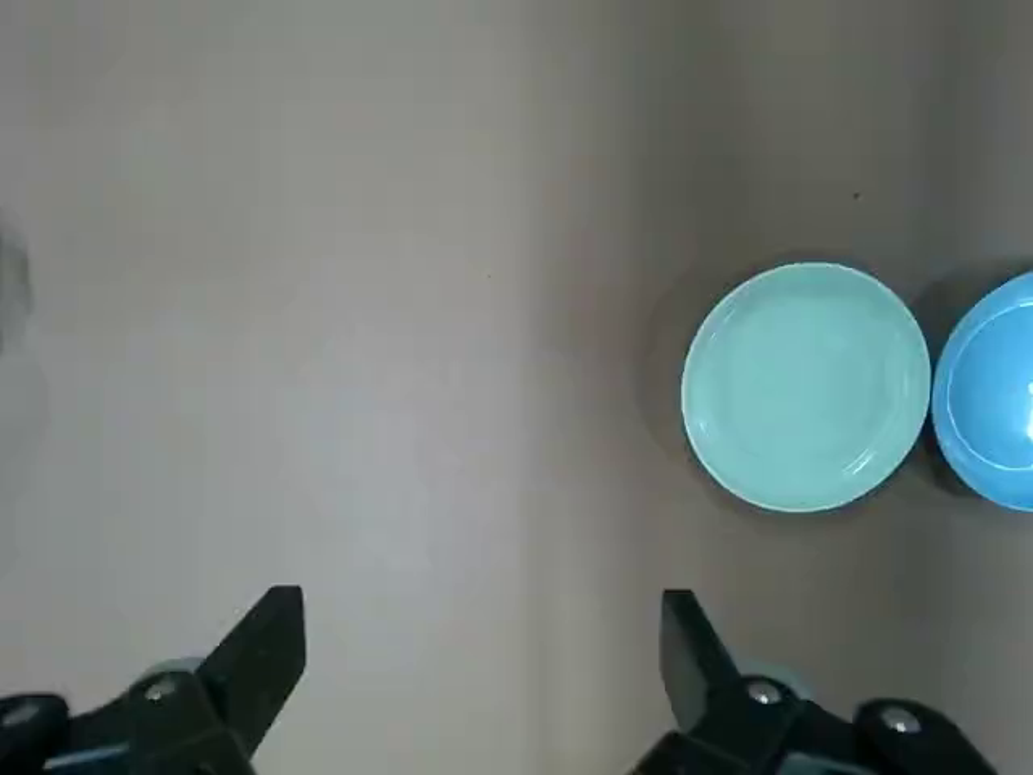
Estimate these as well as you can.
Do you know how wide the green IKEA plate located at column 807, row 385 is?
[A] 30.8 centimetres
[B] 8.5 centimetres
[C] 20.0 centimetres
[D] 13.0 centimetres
[C]
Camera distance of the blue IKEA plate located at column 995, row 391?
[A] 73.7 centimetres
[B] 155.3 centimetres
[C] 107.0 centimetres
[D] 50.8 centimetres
[D]
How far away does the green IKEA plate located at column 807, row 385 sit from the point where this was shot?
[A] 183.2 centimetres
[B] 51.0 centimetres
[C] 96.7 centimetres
[B]
